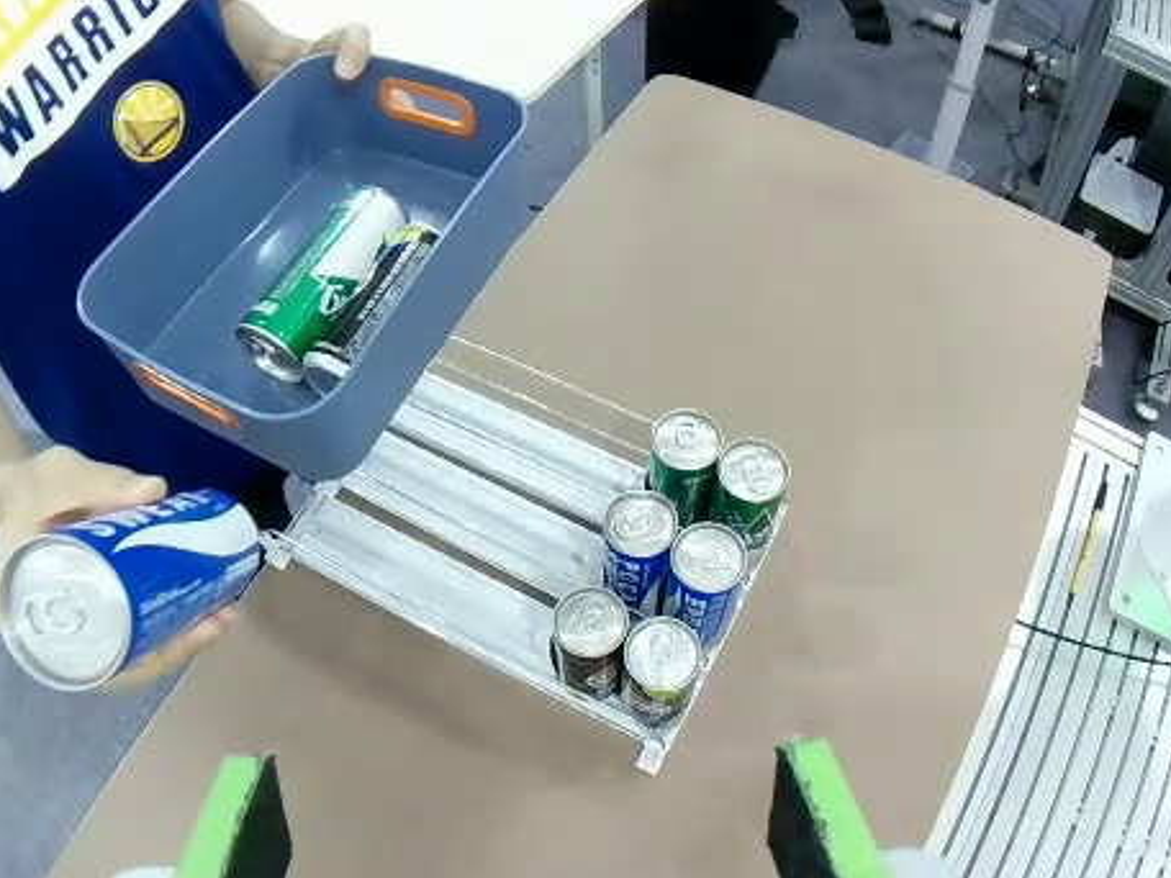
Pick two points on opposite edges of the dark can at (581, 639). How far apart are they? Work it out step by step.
True size ≈ 4.5 cm
Edge pixels: (555, 637), (622, 644)
Size in pixels = sqrt((622 - 555)^2 + (644 - 637)^2) = 67 px
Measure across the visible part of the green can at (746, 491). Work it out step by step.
True size ≈ 4.9 cm
Edge pixels: (717, 485), (784, 500)
Size in pixels = sqrt((784 - 717)^2 + (500 - 485)^2) = 69 px
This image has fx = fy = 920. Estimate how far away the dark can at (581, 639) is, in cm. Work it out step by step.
Depth = focal length * true size / size in pixels = 920 * 4.5 / 67 = 61.8 cm
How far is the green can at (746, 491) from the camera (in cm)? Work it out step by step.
Depth = focal length * true size / size in pixels = 920 * 4.9 / 69 = 65.3 cm
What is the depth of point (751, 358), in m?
0.856
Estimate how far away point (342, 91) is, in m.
0.631
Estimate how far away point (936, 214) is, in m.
0.933
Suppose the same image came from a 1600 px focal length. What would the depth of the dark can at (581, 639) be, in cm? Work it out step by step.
Depth = focal length * true size / size in pixels = 1600 * 4.5 / 67 = 107.5 cm
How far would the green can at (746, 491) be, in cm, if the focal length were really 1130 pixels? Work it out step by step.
Depth = focal length * true size / size in pixels = 1130 * 4.9 / 69 = 80.2 cm
